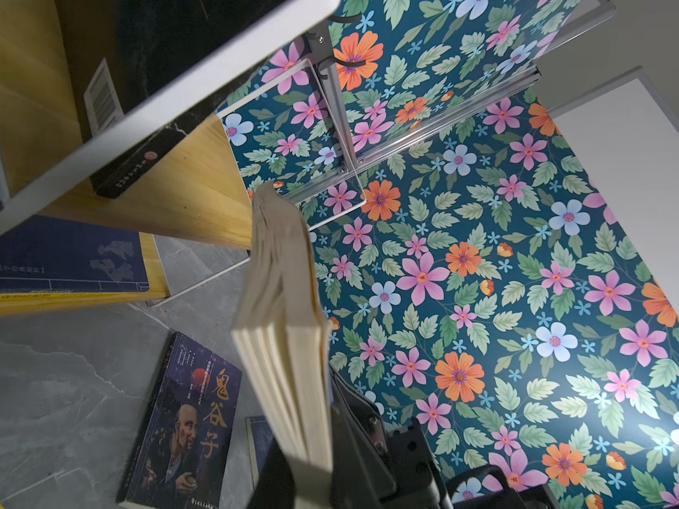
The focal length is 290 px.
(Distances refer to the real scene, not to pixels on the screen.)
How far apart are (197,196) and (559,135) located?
0.944 meters

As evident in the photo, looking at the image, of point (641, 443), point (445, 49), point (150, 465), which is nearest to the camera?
point (150, 465)

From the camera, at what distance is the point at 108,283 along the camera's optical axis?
0.973 ft

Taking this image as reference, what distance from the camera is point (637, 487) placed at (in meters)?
0.689

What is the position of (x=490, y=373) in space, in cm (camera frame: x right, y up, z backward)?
(38.5, -28.8, -76.6)

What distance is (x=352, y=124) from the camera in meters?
0.707

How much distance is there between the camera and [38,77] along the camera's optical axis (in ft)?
0.463

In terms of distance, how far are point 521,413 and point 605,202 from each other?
1.772 feet

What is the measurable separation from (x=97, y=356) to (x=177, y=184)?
0.238 m

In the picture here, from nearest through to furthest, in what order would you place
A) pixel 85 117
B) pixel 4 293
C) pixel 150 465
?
pixel 85 117 < pixel 4 293 < pixel 150 465

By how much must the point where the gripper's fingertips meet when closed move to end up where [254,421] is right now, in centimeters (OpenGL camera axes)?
(-16.4, -26.5, -46.5)

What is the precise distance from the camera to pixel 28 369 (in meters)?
0.245

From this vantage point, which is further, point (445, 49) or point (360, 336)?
point (360, 336)

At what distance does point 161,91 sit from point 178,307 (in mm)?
461

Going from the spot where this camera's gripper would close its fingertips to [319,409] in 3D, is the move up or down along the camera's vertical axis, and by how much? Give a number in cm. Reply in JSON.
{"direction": "up", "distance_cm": 2.1}

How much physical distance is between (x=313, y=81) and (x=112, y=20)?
1.470ft

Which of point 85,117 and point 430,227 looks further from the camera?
point 430,227

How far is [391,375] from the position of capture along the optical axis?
2.659 ft

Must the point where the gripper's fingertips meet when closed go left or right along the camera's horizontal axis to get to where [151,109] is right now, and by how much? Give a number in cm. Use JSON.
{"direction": "left", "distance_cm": 5.9}

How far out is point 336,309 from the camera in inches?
33.74

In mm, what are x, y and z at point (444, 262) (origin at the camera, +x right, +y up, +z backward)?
(288, -23, -818)

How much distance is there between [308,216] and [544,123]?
0.696 meters

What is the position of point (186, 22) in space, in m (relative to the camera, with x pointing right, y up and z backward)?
(-0.067, 0.094, -0.119)

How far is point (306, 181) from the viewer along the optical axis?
87.7cm

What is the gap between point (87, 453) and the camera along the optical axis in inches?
10.50

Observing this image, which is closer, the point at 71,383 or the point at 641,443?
the point at 71,383

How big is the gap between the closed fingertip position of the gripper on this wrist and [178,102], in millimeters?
116
